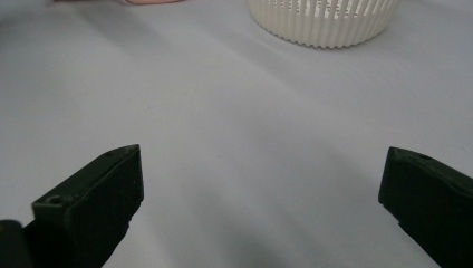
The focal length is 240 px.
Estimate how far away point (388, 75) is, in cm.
19.8
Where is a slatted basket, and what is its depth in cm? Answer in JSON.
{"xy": [324, 19], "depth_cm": 20.1}
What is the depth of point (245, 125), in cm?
18.2
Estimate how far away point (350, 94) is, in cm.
19.0
